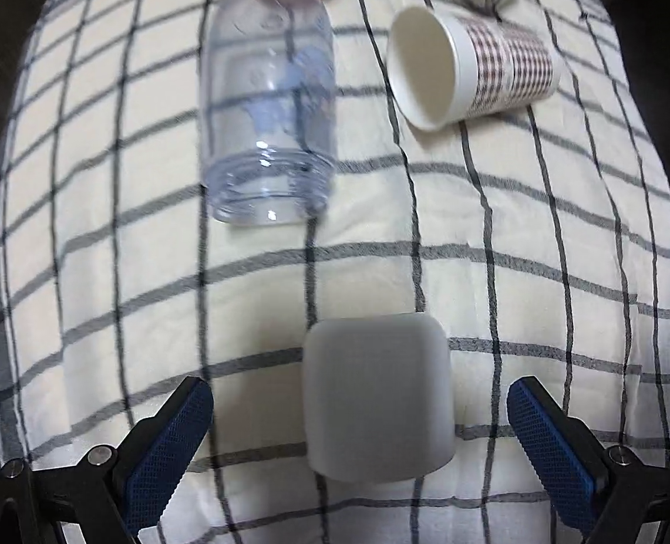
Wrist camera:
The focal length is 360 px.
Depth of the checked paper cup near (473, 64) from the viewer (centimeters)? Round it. Depth: 14 cm.
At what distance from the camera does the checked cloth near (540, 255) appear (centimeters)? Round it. Roughly 20 cm.
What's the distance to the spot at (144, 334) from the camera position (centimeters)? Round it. Maybe 18 cm.
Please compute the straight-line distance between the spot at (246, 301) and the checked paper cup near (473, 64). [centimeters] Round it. Somewhere around 17 cm.
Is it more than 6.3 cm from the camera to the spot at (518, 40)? Yep.
